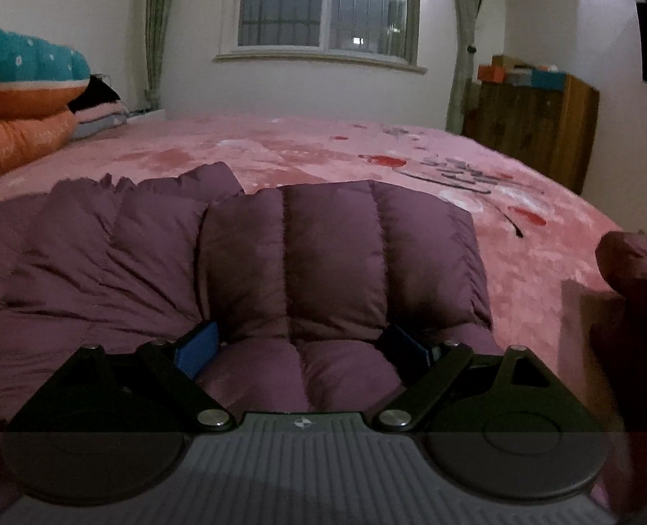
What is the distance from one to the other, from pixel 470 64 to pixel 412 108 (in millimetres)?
575

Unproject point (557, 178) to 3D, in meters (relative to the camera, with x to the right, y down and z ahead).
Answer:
(1.134, -0.412, 1.164)

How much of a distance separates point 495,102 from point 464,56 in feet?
1.429

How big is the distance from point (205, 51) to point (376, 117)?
1.298 m

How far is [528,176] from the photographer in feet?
1.763

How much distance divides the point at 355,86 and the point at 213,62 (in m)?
0.995

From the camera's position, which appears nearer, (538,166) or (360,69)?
(538,166)

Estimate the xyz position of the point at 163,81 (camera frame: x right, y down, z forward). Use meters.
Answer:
(-1.145, -1.310, 1.754)

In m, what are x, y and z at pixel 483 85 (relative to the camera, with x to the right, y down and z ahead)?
(1.103, -1.228, 1.702)

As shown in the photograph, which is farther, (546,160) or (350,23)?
(350,23)

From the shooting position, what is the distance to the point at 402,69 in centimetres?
179.3

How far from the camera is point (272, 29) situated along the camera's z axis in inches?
68.60

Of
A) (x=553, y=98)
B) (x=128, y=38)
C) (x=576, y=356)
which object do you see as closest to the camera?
(x=576, y=356)

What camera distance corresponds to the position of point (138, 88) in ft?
5.576

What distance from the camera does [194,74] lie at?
1.765 meters

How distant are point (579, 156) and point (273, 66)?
74.46 inches

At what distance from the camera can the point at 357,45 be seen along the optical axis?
1821 mm

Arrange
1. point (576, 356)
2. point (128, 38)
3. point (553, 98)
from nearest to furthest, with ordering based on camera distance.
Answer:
1. point (576, 356)
2. point (553, 98)
3. point (128, 38)

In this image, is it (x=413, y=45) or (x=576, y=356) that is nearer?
(x=576, y=356)

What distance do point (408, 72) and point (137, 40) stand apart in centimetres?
195.0

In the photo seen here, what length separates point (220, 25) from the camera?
1.614 m

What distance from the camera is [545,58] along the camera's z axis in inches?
51.46

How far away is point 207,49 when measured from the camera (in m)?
1.690
